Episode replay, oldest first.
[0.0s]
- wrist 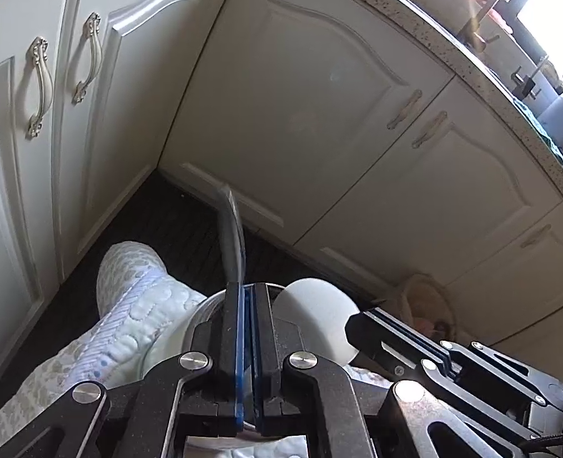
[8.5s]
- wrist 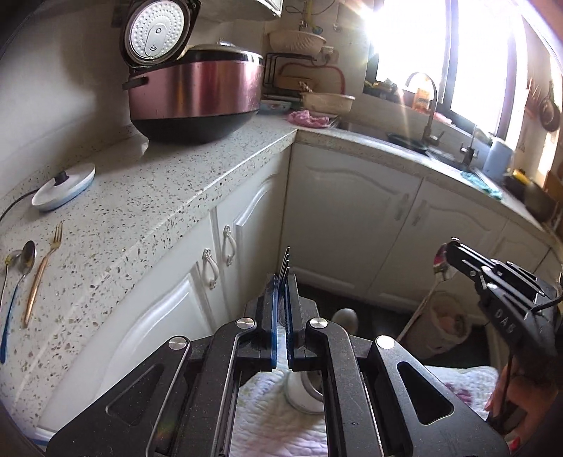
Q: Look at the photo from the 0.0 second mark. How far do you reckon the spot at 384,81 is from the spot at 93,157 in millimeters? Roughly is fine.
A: About 547 millimeters, straight-line.
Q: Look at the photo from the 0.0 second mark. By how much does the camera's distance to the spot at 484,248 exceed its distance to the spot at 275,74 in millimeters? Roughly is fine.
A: Close to 175 millimeters.
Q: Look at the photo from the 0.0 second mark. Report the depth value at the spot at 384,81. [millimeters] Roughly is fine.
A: It's roughly 610 millimeters from the lens.
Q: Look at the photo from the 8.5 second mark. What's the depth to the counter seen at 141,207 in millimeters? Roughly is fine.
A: The counter seen at 141,207 sits about 231 millimeters away.
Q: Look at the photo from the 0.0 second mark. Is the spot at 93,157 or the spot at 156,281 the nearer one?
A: Should be the spot at 156,281.
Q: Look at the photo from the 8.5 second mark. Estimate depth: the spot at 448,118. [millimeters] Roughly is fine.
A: It's 851 millimeters away.
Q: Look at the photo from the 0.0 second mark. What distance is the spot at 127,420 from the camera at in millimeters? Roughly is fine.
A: Depth: 63 millimeters.
